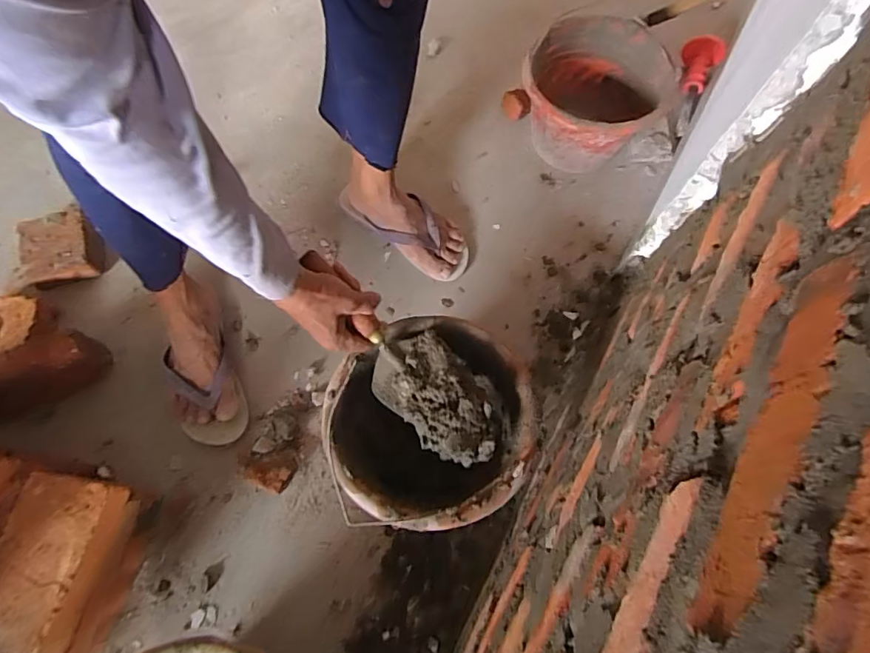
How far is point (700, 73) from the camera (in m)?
0.967
